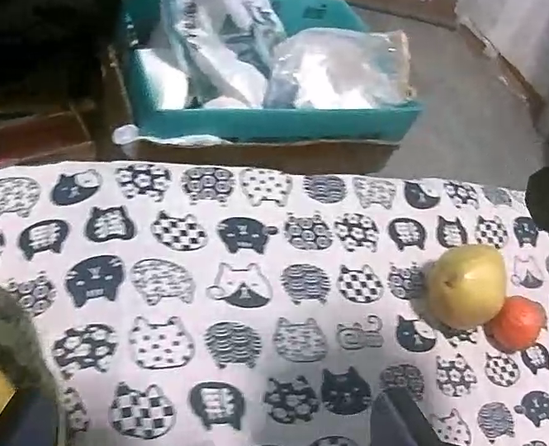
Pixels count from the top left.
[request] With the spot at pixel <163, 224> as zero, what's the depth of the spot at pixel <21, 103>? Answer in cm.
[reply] around 37.3 centimeters
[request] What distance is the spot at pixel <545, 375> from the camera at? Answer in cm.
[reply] around 40.7 centimeters
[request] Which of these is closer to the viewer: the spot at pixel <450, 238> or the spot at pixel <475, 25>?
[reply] the spot at pixel <450, 238>
